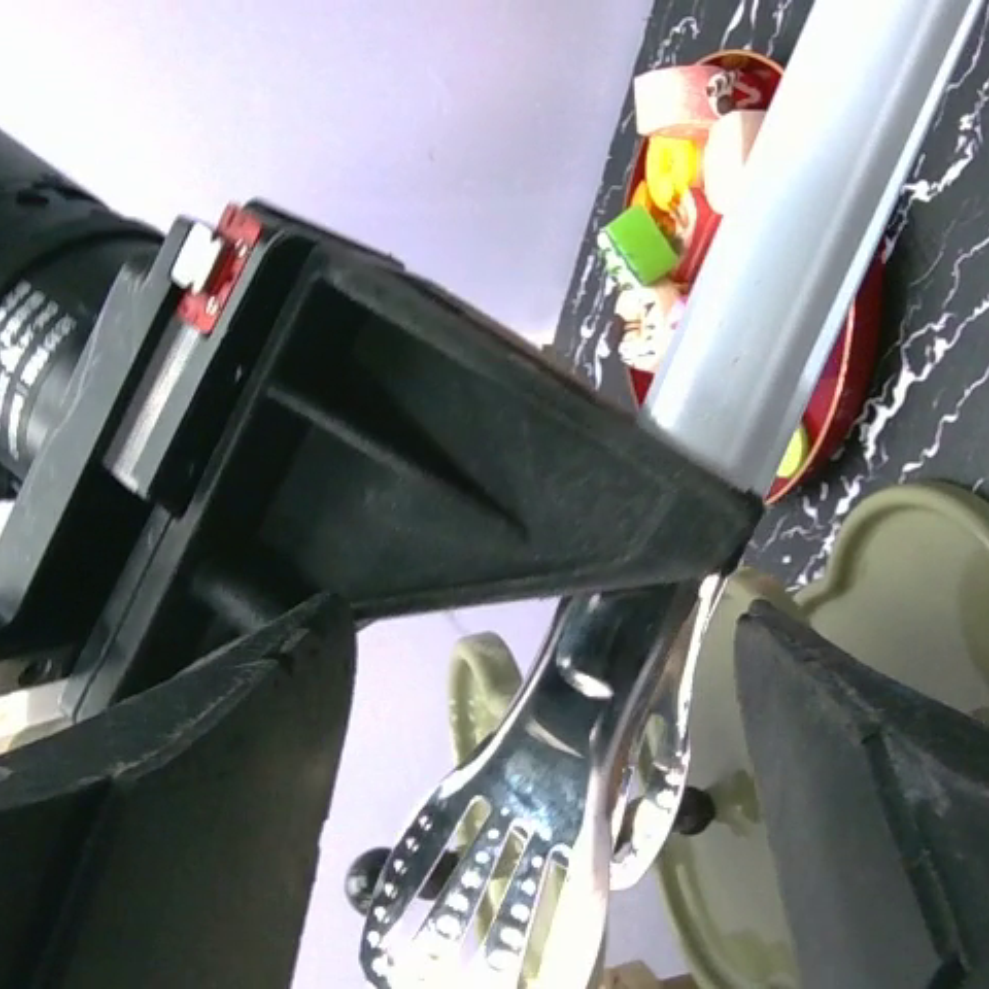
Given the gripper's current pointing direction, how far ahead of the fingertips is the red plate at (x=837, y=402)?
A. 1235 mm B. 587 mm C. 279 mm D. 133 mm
C. 279 mm
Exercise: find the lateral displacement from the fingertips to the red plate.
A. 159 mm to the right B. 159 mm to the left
A. 159 mm to the right
